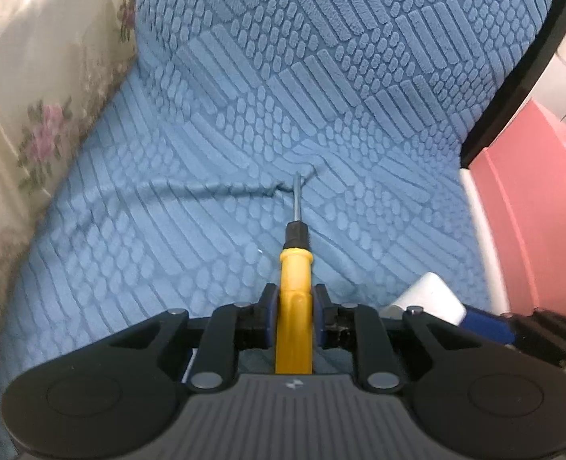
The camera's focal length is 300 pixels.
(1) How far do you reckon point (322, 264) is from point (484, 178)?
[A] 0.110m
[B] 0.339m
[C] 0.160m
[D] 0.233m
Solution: D
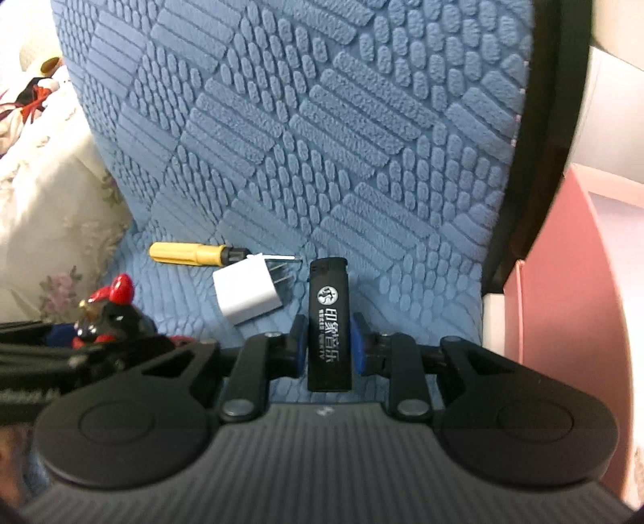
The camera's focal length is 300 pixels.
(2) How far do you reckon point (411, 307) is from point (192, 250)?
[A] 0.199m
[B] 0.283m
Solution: A
